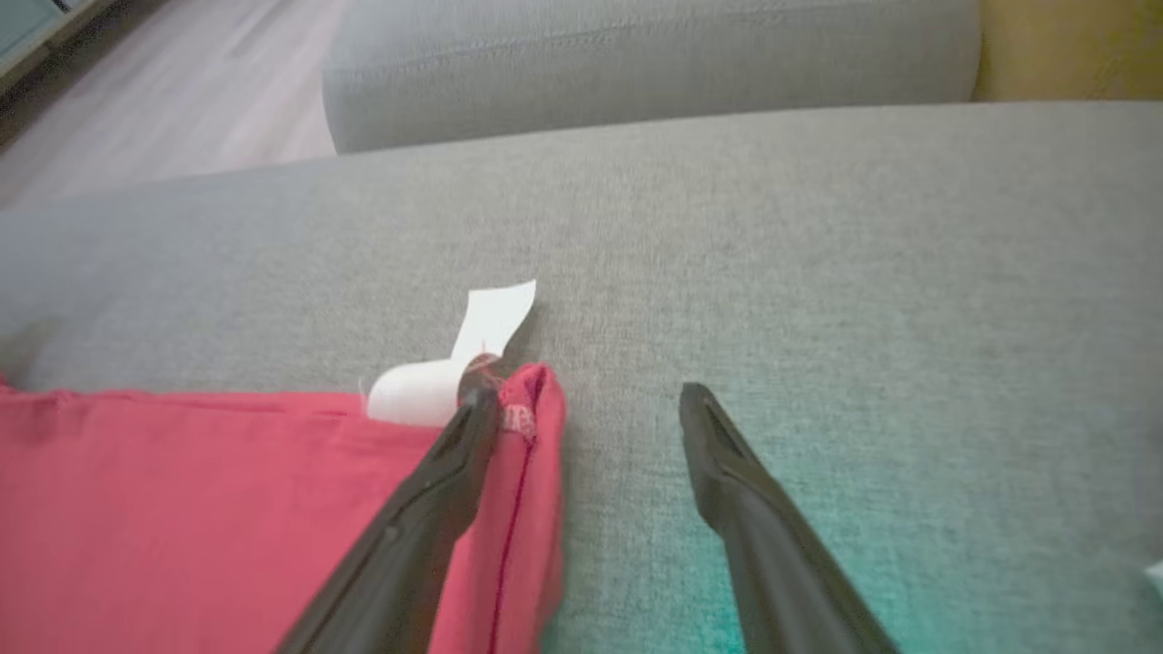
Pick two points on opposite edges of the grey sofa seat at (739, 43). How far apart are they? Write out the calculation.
Physical size ≈ 52.0 cm
Endpoints: (323, 78), (979, 23)
Apparent size = √((979 − 323)² + (78 − 23)²) = 658 px
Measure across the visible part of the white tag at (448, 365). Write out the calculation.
Physical size ≈ 6.1 cm
Endpoints: (389, 421), (535, 284)
Apparent size = √((535 − 389)² + (421 − 284)²) = 200 px
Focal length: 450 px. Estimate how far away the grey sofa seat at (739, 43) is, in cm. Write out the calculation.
Distance from the camera = focal length × physical size ÷ apparent size = 450 × 52.0 ÷ 658 = 35.6 cm
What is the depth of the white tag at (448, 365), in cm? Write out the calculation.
Distance from the camera = focal length × physical size ÷ apparent size = 450 × 6.1 ÷ 200 = 13.7 cm
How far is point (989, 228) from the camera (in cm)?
13.6
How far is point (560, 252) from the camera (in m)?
0.157
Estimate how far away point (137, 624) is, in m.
0.102
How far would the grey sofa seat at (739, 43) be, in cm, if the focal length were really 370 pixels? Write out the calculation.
Distance from the camera = focal length × physical size ÷ apparent size = 370 × 52.0 ÷ 658 = 29.2 cm
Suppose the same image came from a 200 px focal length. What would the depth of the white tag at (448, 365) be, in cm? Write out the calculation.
Distance from the camera = focal length × physical size ÷ apparent size = 200 × 6.1 ÷ 200 = 6.1 cm
